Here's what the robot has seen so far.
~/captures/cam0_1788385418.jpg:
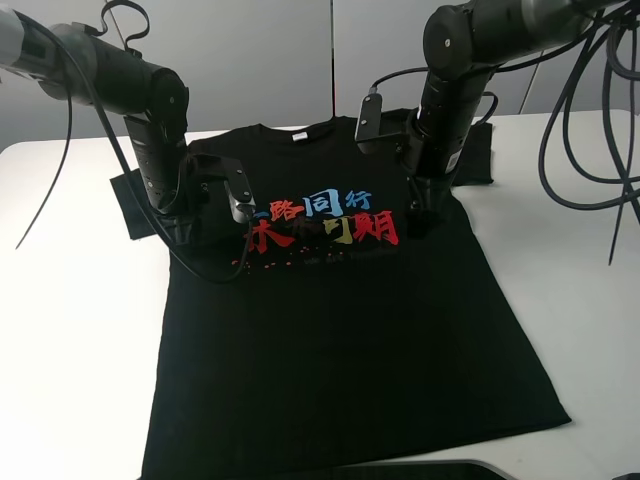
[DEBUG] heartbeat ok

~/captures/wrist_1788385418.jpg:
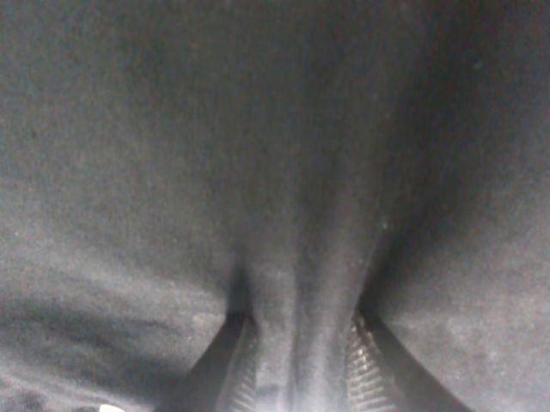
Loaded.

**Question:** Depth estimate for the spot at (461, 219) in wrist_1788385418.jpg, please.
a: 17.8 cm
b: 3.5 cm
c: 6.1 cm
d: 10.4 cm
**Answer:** d

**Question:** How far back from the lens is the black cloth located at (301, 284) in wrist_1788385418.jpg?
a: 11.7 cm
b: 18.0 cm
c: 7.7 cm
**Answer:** a

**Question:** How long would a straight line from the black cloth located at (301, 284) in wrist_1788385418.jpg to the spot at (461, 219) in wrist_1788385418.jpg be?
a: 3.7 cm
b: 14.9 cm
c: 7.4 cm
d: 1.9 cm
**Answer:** a

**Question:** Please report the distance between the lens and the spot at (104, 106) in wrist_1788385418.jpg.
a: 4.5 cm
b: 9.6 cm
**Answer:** b

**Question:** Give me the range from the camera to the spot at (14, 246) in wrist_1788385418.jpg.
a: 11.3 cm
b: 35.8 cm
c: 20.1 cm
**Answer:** a

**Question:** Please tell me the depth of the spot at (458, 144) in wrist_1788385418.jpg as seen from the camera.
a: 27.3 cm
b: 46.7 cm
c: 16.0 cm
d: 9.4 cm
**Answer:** d

